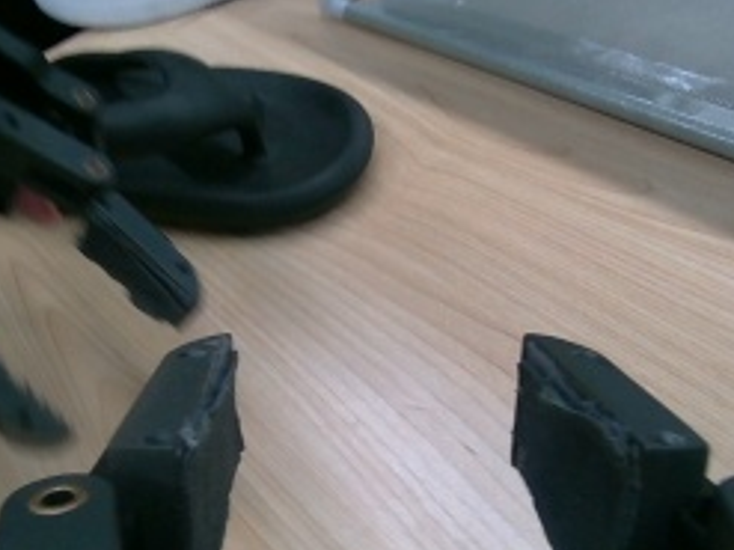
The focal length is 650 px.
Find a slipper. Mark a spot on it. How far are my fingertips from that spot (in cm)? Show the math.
Where the fingertips would meet: pixel (376, 388), depth ~ 11.2 cm
Slipper: pixel (236, 144), depth ~ 32.3 cm
Ahead = object depth - fingertip depth = 32.3 - 11.2 = 21.1 cm
Right of the fingertips ~ -5.3 cm
Down from the fingertips ~ -11.0 cm
Straight-line distance = sqrt(ahead**2 + right**2 + down**2) = sqrt(21.1**2 + (-5.3)**2 + (-11.0)**2) = 24.4 cm
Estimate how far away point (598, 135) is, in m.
0.295
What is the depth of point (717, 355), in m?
0.216
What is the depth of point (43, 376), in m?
0.278
